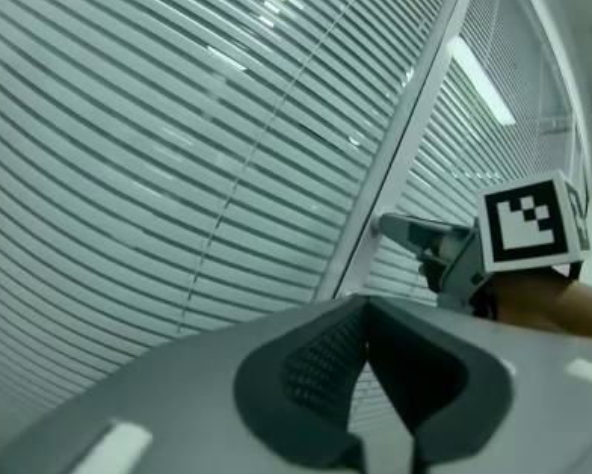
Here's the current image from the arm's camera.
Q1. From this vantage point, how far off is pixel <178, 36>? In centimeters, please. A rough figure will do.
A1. 19 centimeters

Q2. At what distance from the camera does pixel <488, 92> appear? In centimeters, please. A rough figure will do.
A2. 34 centimeters

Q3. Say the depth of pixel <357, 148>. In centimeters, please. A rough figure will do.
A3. 29 centimeters

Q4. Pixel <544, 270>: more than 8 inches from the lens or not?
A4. No

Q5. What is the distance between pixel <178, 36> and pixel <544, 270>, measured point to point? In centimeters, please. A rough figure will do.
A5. 40 centimeters

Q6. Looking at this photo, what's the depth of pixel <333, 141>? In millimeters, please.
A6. 274 millimeters

